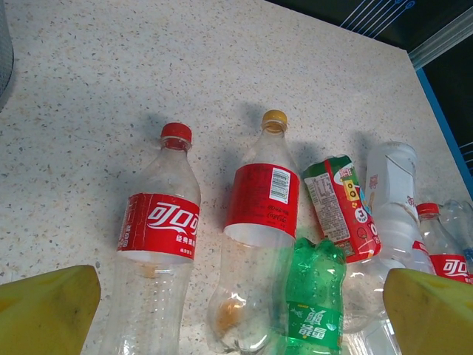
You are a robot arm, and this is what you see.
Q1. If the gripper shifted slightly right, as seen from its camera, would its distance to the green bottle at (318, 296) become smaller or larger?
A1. Smaller.

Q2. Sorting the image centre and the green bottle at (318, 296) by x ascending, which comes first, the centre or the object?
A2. The centre.

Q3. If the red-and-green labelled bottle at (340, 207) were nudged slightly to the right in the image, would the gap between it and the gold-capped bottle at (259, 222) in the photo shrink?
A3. No.

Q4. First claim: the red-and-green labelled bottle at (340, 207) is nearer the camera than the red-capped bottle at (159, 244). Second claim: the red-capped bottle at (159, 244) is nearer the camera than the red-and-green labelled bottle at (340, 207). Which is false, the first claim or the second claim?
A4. The first claim.

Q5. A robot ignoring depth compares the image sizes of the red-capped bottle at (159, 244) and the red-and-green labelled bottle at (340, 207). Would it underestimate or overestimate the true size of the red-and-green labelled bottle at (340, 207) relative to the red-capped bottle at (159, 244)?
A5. Underestimate.

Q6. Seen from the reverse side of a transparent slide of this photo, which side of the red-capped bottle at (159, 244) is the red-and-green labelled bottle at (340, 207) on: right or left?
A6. Left.

